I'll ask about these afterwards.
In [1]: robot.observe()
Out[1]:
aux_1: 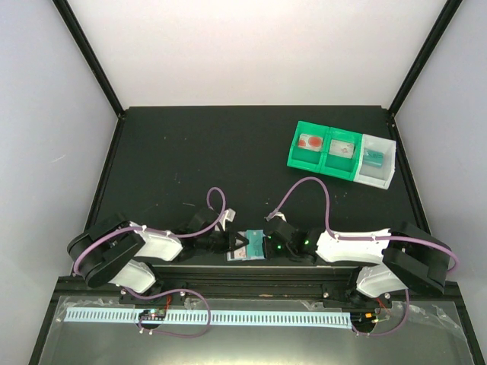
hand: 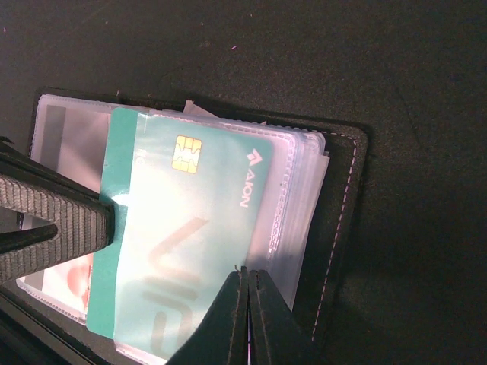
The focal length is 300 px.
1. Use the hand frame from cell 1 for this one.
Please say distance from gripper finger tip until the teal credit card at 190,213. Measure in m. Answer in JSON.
{"result_m": 0.031}
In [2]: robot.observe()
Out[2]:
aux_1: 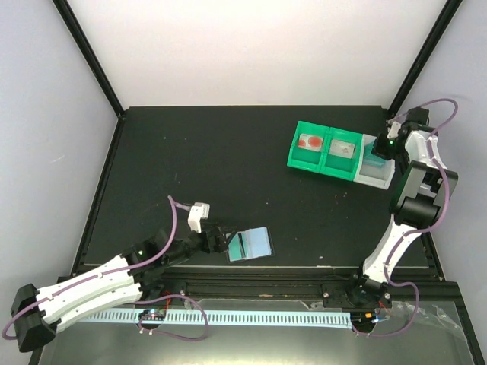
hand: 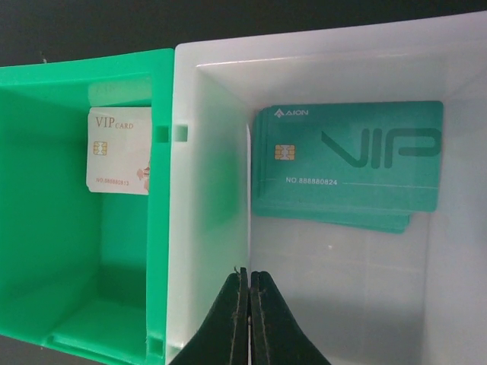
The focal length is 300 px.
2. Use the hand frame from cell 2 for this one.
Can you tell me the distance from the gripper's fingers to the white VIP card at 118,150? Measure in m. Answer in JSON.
{"result_m": 0.138}
